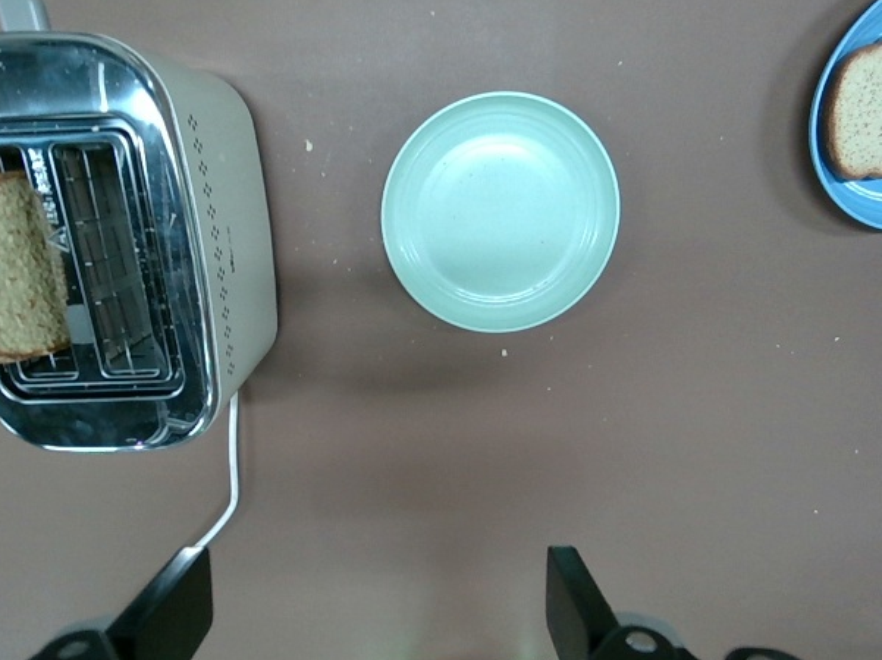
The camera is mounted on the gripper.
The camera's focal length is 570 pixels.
[request] Give the fingertip-relative position of the slice at 3,272, gripper frame. [millimeters] A rough figure will do. Leave out the unit. Count right and up and forward as positive.
[reply] (-224, +89, +162)
[request] Fingertips to the toaster at 137,147, what's the distance? [millimeters] A rough figure will do. Leave out the unit.
[reply] 267
[request] Is the plate at 502,201 still farther away than 200 millimetres along the line the tool tip is pointing?
[reply] Yep.
[request] What lateral and vertical jog brings the TCP onto the line toward the plate at 502,201? [millimeters] A rough figure will do. Leave out the unit. Use signs: + is right and up.
[reply] (+83, +155)
